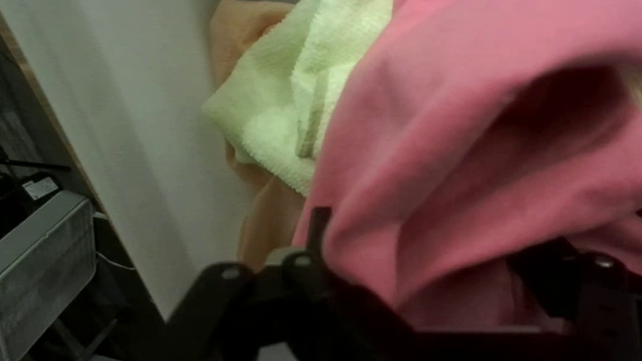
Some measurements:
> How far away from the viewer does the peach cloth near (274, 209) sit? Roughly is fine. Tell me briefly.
Looks like 26 centimeters.
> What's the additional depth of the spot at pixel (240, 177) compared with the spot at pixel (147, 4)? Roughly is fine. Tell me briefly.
The spot at pixel (240, 177) sits 6 centimeters further back.
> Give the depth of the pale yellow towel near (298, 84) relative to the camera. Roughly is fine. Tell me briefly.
It's 20 centimeters away.
